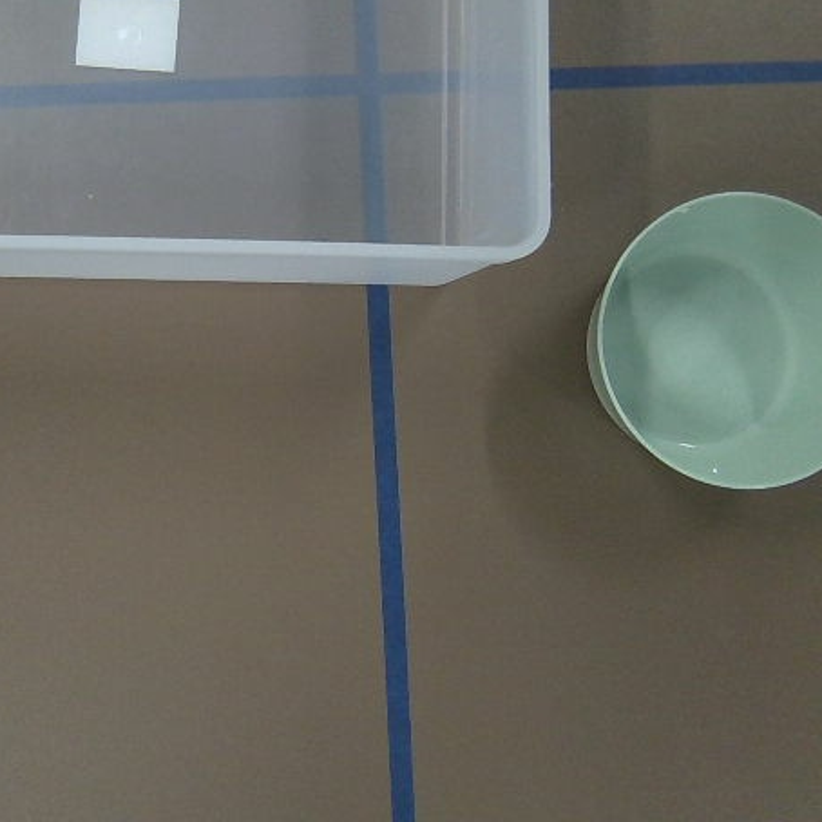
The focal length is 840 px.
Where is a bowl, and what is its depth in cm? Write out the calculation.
Pixel: (732, 341)
Edges: (733, 192), (733, 487)
Apparent size = 487 - 192 = 295 px
Actual size ≈ 12.5 cm
Distance from the camera = focal length × actual size / apparent size = 840 × 12.5 / 295 = 35.6 cm
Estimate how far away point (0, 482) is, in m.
0.376
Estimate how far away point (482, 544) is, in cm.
37.9
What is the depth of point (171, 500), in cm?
37.7
